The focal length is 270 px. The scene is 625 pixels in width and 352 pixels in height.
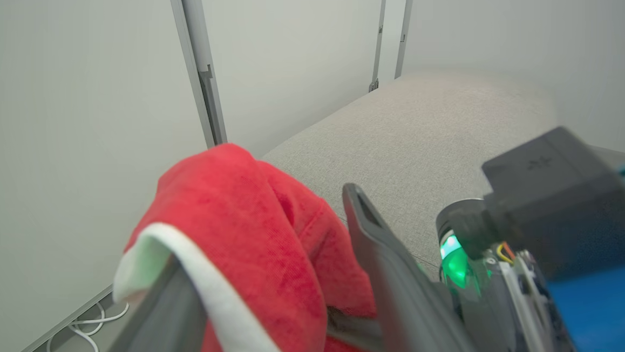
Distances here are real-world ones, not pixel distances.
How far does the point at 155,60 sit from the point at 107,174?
265 millimetres

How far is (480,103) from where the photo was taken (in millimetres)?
716

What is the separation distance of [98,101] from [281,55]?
54.5cm

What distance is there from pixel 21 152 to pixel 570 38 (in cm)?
156.2

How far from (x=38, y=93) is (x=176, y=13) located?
1.017 ft

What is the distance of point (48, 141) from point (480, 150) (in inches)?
31.76

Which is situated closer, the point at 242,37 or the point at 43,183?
the point at 43,183

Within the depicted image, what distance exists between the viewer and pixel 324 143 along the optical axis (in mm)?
580

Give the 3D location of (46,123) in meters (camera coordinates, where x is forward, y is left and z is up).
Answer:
(0.419, 0.465, 0.092)

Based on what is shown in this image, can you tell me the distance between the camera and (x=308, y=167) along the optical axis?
0.512 metres

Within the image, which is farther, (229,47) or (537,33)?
(537,33)

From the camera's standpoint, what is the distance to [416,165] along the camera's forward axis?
486 millimetres

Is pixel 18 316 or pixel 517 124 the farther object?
pixel 517 124

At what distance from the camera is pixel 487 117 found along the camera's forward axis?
64.9 cm

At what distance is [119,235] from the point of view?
590 millimetres

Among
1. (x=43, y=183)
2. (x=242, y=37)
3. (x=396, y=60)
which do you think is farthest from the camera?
(x=396, y=60)

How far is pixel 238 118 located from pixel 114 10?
15.38 inches

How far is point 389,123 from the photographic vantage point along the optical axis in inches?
24.96

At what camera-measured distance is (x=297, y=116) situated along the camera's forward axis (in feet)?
3.385

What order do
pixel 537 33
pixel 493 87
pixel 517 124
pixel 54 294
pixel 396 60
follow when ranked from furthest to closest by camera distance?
pixel 396 60
pixel 537 33
pixel 493 87
pixel 517 124
pixel 54 294

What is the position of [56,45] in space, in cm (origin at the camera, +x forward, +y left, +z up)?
(39.8, 43.0, 21.9)

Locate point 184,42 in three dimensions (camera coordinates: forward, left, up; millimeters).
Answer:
(582, 294, 308)

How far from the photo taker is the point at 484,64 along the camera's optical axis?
1124 millimetres
